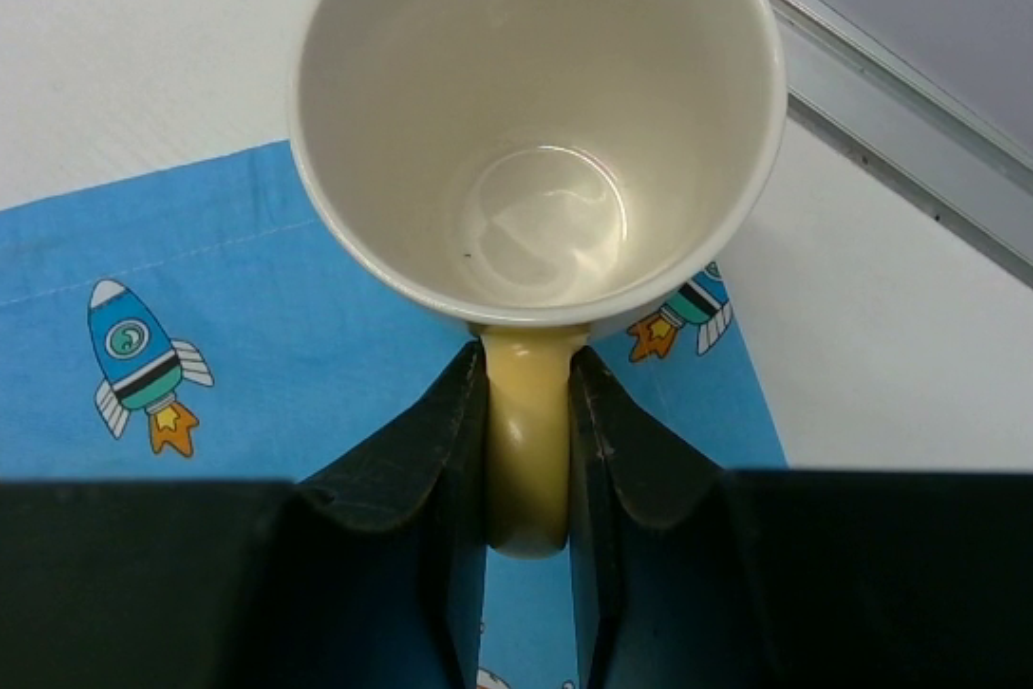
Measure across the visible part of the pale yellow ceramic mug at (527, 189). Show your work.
Physical size ≈ 6.9 cm
Opposite edges: (300, 62), (684, 278)
Size in the image = √((684 − 300)² + (278 − 62)²) = 441 px
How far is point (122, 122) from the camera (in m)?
0.225
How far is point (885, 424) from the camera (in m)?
0.209
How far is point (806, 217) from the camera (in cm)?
22.5
